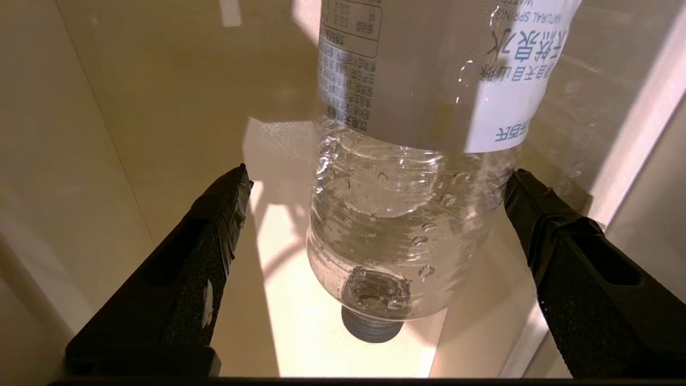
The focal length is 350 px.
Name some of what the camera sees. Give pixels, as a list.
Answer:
- bottle [407, 224]

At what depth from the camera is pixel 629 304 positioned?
71 millimetres
